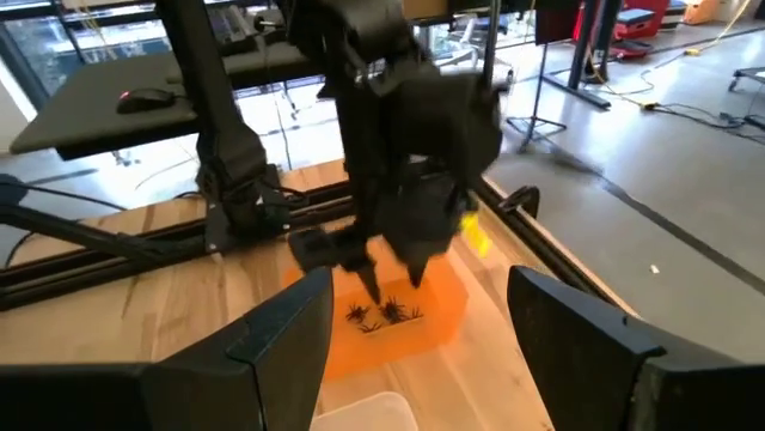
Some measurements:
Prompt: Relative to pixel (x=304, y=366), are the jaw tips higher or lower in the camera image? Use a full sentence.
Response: In the camera image, the jaw tips appear higher than pixel (x=304, y=366).

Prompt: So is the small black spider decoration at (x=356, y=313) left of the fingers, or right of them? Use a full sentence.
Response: With the gripper as reference, the small black spider decoration at (x=356, y=313) sits to the left.

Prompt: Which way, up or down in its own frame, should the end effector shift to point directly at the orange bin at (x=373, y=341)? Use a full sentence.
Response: To aim directly at the orange bin at (x=373, y=341), the end effector must shift, in its own frame, down.

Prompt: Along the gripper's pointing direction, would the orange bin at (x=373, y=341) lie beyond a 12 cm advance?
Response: yes

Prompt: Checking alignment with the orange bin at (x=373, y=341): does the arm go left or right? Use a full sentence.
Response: To line up with the orange bin at (x=373, y=341), the gripper must shift left.

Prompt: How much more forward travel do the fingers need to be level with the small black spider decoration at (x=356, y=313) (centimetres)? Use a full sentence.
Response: Looking down the gripper's axis, the fingertips are behind the small black spider decoration at (x=356, y=313) by 30.5 cm.

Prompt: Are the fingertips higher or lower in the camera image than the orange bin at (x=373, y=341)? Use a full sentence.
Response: The fingertips are higher in the camera image.

